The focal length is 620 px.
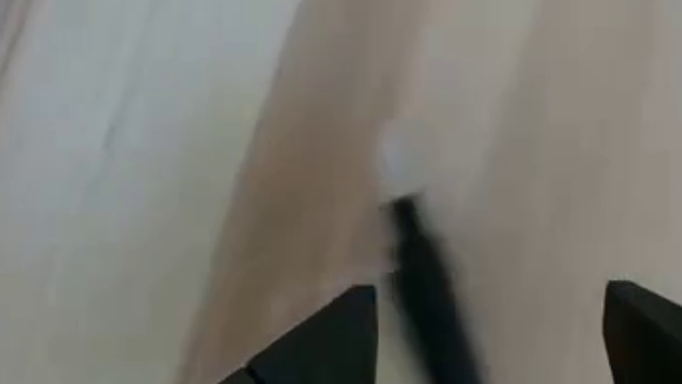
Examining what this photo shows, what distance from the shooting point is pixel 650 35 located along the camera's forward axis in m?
0.128

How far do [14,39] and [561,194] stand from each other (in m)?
0.105

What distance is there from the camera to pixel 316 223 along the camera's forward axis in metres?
0.121

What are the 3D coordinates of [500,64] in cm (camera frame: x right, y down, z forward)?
(3.3, -2.6, 12.4)

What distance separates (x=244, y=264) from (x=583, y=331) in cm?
7.3

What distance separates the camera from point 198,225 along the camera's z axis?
11.8 cm

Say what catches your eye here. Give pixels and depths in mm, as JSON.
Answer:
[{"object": "black pen", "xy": [435, 325], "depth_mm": 125}]

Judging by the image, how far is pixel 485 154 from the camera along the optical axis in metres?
0.124

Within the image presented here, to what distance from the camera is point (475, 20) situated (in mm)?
122

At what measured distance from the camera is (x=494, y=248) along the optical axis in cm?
12.6

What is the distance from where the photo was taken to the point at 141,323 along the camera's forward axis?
118 millimetres

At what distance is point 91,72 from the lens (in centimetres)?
11.4

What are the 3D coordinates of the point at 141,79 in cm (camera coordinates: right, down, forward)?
(-3.4, -2.0, 11.5)

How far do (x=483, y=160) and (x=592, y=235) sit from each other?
3.0cm
